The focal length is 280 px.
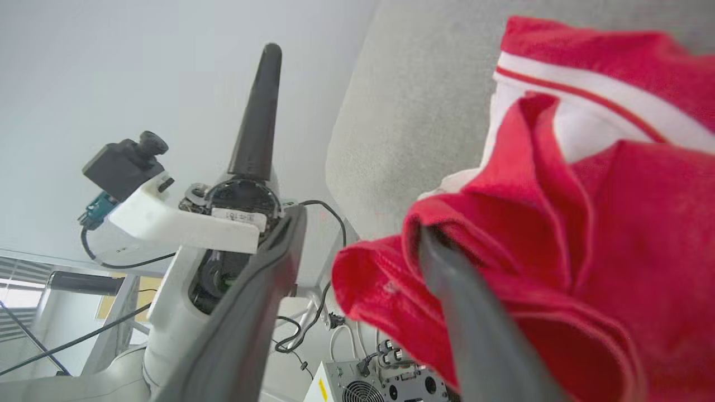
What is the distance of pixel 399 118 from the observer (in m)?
0.294

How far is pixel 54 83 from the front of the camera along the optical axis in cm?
53.6

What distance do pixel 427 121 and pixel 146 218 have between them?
8.84 inches

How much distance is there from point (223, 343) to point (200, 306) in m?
0.161

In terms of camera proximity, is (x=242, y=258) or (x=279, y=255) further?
(x=242, y=258)

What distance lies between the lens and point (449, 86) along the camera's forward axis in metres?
0.234

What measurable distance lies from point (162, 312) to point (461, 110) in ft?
0.885

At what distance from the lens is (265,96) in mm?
166

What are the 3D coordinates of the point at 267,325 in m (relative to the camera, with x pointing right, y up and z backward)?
(-0.023, -0.034, -0.070)

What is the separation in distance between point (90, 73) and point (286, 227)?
74.0 centimetres

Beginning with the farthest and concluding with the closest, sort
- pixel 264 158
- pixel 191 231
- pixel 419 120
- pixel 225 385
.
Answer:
pixel 419 120 → pixel 264 158 → pixel 191 231 → pixel 225 385

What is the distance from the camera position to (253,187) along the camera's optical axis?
17.2 cm

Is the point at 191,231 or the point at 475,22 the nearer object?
the point at 191,231

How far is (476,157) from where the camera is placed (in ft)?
0.638

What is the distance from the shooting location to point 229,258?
0.186 m

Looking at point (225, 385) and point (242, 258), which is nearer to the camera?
point (225, 385)

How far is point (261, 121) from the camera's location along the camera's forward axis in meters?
0.168

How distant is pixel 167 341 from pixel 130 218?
0.102m

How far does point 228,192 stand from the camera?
167 mm

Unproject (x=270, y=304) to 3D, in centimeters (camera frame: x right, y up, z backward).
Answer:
(-2.3, -2.9, -7.3)

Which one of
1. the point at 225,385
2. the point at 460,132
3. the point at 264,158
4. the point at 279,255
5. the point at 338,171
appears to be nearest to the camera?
the point at 225,385

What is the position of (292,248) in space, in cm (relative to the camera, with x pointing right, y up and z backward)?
(-2.0, -1.7, -8.9)

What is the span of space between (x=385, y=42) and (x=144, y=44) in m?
0.506
